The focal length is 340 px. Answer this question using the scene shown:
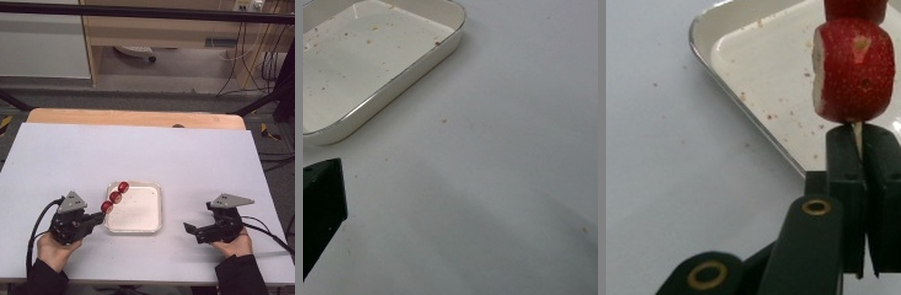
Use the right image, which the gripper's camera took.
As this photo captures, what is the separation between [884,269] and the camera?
2.89 inches

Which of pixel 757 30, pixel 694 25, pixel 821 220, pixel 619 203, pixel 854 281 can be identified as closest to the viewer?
pixel 821 220

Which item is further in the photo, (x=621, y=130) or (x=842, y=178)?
(x=621, y=130)

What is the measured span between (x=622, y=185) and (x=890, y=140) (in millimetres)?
122

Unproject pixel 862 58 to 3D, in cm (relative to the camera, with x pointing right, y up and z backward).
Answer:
(2.7, 2.2, -8.0)

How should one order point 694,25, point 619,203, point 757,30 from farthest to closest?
point 757,30 > point 694,25 > point 619,203

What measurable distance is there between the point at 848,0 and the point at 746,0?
5.02 inches

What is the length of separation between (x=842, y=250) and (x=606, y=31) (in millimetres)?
201

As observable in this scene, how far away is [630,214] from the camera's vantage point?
0.16m

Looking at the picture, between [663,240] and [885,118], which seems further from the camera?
[885,118]

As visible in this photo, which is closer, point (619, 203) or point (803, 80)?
point (619, 203)

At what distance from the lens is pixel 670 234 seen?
15.2 cm

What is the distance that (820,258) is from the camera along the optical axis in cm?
5.6

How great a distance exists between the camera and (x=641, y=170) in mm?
167

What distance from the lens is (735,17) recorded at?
20.5cm

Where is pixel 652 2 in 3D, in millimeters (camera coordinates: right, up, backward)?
(-62, 92, -225)

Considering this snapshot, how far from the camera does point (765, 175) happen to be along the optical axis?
0.16 meters

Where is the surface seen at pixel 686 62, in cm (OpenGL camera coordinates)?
(-3.6, 4.9, -20.0)

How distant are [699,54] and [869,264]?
0.13m

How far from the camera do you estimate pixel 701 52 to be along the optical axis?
7.37 inches

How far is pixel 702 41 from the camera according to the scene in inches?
7.63

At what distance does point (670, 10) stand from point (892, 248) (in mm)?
202

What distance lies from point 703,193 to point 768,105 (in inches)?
2.19
